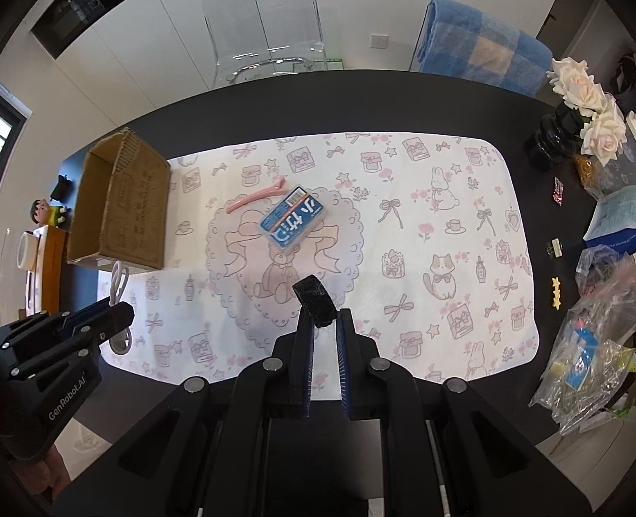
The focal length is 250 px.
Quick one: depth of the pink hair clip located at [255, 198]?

about 13.8 in

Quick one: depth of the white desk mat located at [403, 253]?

about 12.8 in

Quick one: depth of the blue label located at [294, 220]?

about 12.3 in

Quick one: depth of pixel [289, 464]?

about 11.1 in

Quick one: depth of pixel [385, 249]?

about 12.9 in

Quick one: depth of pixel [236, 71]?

about 31.3 in

